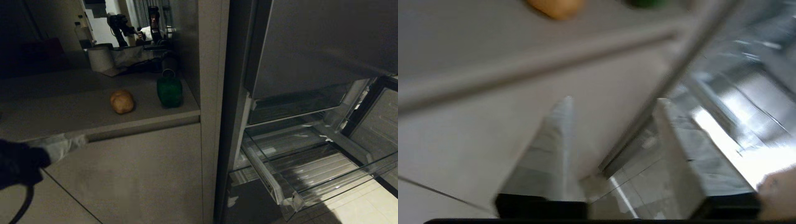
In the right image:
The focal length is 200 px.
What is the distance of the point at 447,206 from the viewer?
521 millimetres

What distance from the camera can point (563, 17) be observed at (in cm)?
25.0

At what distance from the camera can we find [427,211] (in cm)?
48.8
